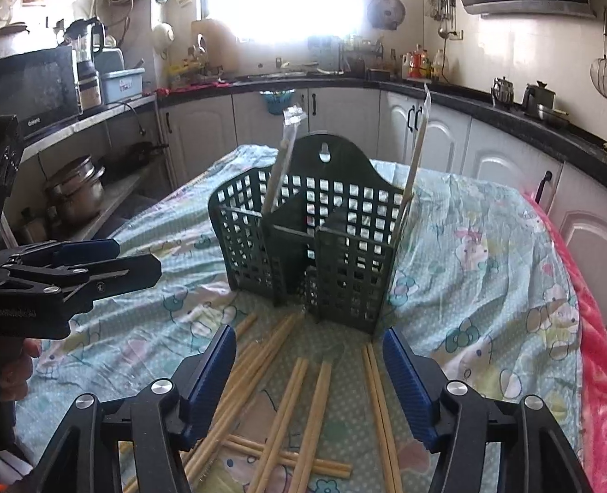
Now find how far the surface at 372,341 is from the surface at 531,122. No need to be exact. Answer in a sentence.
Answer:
Measured in 3D, the distance from the surface at 531,122 to the surface at 372,341 is 673 millimeters.
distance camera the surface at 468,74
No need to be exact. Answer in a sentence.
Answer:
The scene depth at the surface at 468,74 is 1278 millimeters.
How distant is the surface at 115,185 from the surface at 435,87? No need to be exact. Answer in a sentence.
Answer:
The distance from the surface at 435,87 to the surface at 115,185 is 1475 millimeters.
